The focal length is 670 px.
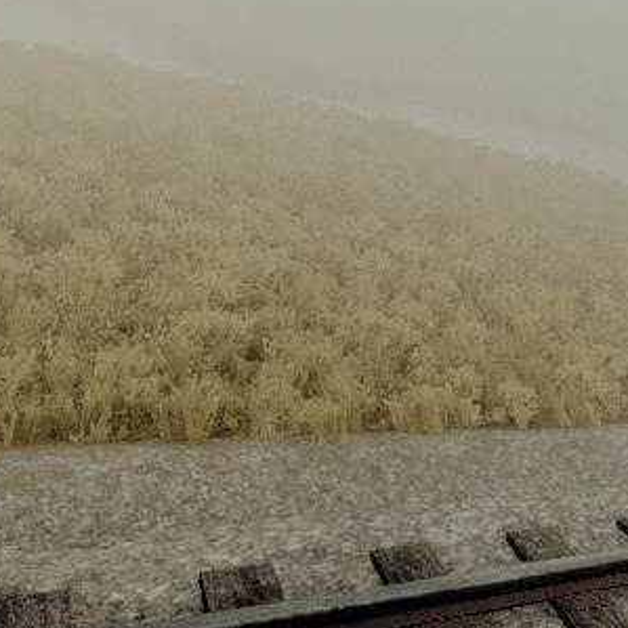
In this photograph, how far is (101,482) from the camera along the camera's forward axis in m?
4.99

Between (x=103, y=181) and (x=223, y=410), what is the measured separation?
6509 mm

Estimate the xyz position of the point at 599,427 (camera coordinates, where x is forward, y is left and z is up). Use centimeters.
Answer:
(753, -316, -119)

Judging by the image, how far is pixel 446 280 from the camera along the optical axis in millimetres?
10787

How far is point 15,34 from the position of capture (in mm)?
31815

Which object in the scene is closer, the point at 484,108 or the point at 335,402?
the point at 335,402

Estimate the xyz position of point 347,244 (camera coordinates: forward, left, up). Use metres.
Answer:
(11.68, -0.61, 1.26)

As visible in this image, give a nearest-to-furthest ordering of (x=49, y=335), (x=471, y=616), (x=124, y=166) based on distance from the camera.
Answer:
1. (x=471, y=616)
2. (x=49, y=335)
3. (x=124, y=166)

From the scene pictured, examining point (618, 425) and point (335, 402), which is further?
point (618, 425)

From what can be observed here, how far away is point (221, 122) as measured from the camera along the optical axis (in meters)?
19.3

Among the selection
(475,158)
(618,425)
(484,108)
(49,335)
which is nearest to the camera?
(49,335)

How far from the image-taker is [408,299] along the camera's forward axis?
1007 cm

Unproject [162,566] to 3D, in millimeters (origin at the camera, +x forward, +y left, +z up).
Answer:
(4267, 823, -1354)

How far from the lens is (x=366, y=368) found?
24.8 ft

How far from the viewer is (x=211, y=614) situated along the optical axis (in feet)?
12.3

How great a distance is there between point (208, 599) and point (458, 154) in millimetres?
22243

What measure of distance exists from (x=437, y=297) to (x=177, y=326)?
4210 mm

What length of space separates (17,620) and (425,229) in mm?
10789

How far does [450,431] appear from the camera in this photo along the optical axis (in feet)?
22.8

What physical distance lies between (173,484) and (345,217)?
8594 mm

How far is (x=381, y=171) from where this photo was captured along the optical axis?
1805 centimetres

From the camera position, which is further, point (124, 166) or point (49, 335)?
point (124, 166)
